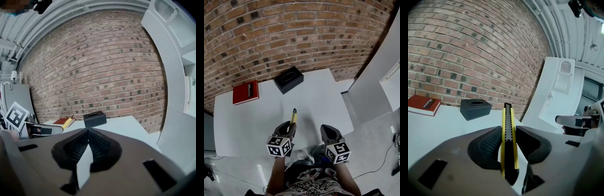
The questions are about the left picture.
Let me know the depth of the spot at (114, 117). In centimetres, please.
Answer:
About 61.6 cm
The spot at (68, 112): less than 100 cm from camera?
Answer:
Yes
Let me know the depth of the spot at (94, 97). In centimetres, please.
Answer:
About 61.1 cm
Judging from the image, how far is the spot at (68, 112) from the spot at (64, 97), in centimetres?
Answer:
About 20.6 cm
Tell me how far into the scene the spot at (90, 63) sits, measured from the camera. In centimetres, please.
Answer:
About 56.3 cm
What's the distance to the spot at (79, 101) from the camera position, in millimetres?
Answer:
About 634 mm
